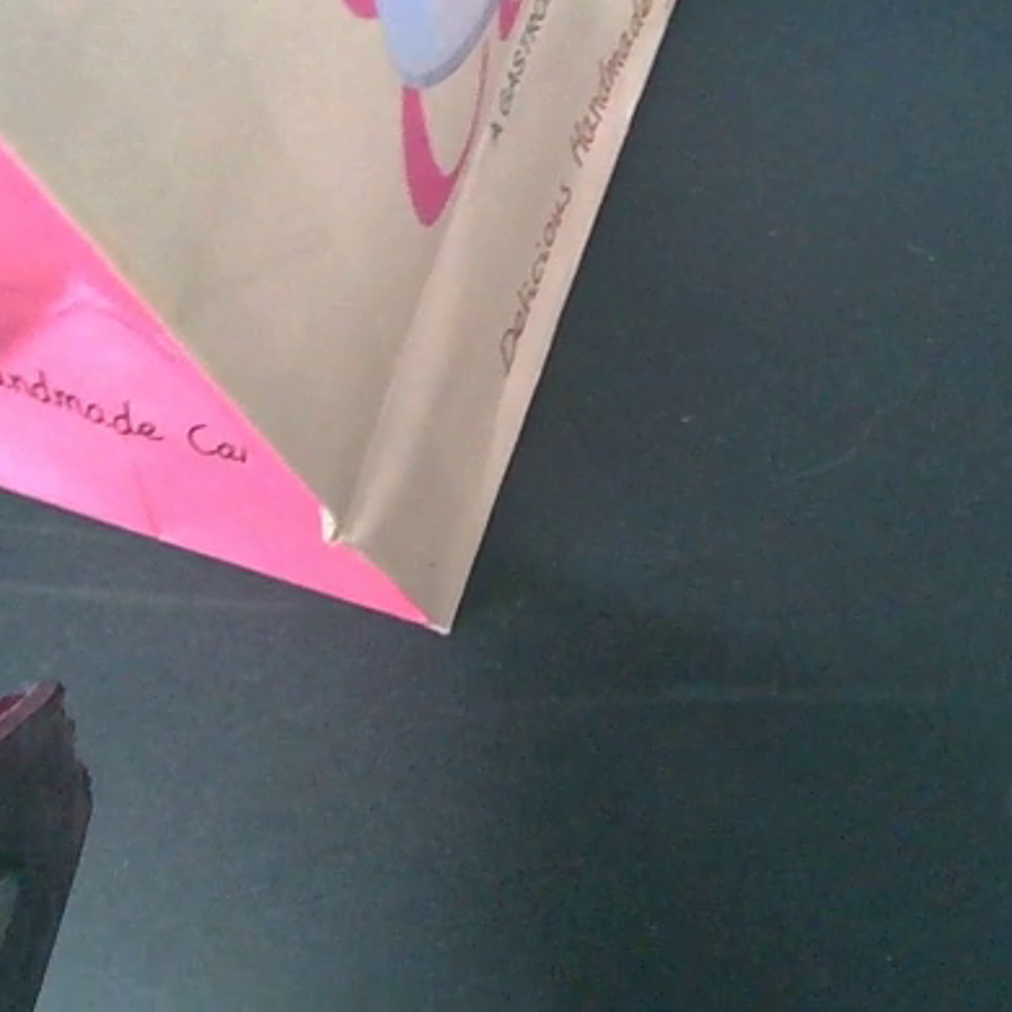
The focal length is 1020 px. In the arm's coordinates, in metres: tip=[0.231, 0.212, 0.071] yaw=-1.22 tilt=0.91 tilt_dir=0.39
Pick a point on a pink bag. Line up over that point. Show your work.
Pink bag: at (164, 120)
Where the gripper would land: (569, 799)
Error right in the picture ≈ -0.021 m
Error up in the picture ≈ 0.032 m
Picture right, in the arm's axes = (cos(yaw), sin(yaw)) = (cos(-1.22), sin(-1.22)) = (0.344, -0.939)
Picture up, in the arm's axes = (-sin(yaw), cos(yaw)) = (0.939, 0.344)
Move = error right × picture right + error up × picture up = -0.021 × (0.344, -0.939) + 0.032 × (0.939, 0.344) = (0.023, 0.031) m
Target = tip + move = (0.231, 0.212) + (0.023, 0.031) = (0.254, 0.243) m
Length of the move = √(0.023² + 0.031²) = 0.039 m
Lined up before moving (within 0.02 m)? 0.039 ≥ 0.02, so no
